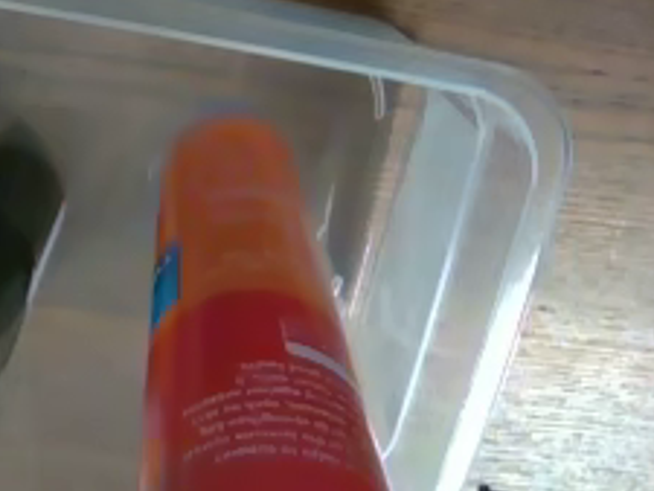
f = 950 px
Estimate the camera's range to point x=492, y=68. 0.192 metres
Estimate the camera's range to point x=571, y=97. 0.298 metres
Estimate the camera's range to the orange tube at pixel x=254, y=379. 0.100 metres
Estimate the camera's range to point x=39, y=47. 0.273 metres
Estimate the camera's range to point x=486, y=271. 0.219 metres
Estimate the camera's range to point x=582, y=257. 0.323 metres
